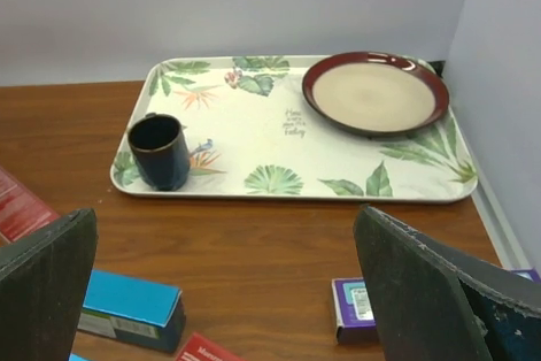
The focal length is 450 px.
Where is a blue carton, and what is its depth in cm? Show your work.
Pixel: (125, 309)
Edges: (127, 341), (141, 280)
Apparent size = √((141 - 127)² + (341 - 280)²) = 63 px
Physical size ≈ 5.9 cm
Depth = focal length · physical size / apparent size = 450 · 5.9 / 63 = 42.1 cm
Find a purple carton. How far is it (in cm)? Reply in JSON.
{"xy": [353, 310], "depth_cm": 39.4}
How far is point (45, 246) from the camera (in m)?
0.110
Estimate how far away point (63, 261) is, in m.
0.122
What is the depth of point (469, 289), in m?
0.079
